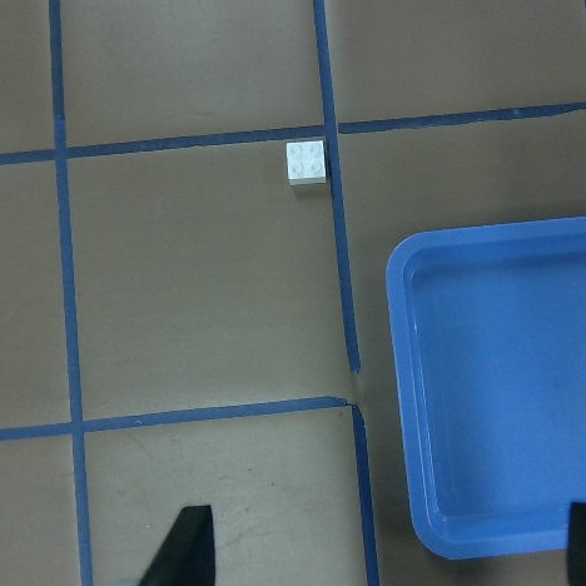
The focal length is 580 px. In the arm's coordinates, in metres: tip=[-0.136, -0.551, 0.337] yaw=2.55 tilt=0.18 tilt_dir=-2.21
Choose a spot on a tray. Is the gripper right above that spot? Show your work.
Tray: pixel (569, 351)
Spot straight below the gripper: (360, 398)
Error right in the image ≈ 0.183 m
Error up in the image ≈ 0.040 m
Image right, in the arm's axes = (cos(yaw), sin(yaw)) = (cos(2.55), sin(2.55)) = (-0.830, 0.558)
Image up, in the arm's axes = (-sin(yaw), cos(yaw)) = (-0.558, -0.830)
Move = error right × image right + error up × image up = 0.183 × (-0.830, 0.558) + 0.040 × (-0.558, -0.830) = (-0.174, 0.069) m
New position = tip + move = (-0.136, -0.551) + (-0.174, 0.069) = (-0.310, -0.482) m
Length of the move = √((-0.174)² + 0.069²) = 0.187 m
Lined up (within 0.02 m)? 0.187 ≥ 0.02, so no
